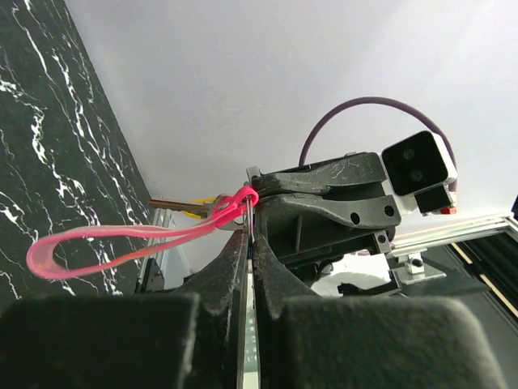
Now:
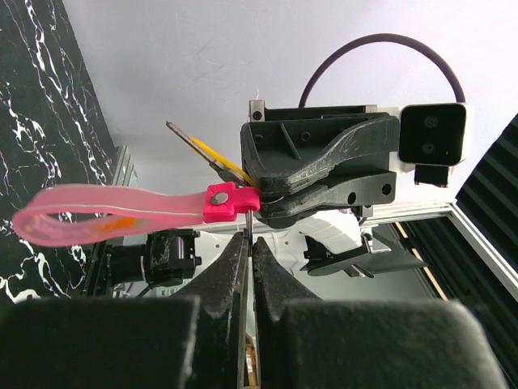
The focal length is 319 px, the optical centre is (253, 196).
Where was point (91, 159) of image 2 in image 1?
[128, 210]
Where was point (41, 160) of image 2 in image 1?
[82, 213]
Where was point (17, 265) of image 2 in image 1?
hidden
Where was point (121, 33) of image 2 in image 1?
[149, 96]
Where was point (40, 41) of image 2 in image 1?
[80, 113]
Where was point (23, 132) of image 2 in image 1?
[65, 190]
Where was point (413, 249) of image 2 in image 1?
[481, 275]
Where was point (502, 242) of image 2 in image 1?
out of view
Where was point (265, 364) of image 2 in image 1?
on the gripper
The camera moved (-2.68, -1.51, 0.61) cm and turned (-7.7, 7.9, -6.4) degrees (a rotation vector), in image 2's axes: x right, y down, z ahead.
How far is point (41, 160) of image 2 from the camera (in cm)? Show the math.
Match in image 1: (82, 213)
Lens distortion: small
With the camera's turn undone = (82, 213) rotated by (7.7, -7.9, 6.4) degrees = (21, 146)
Shift in x = 21 - 41 = -20 px
Pixels from centre = 21 - 253 = -232 px
Depth = (focal length * move right - pixels from centre * move ahead) / shift = (319 * (-2.68) - (-232) * 0.61) / (-20) = (-854.92 - (-141.52)) / (-20) = -713.4 / (-20) = 35.7 cm
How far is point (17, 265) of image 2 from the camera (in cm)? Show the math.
Match in image 1: hidden, so can't triangulate
Depth by eye: about 29.8 cm
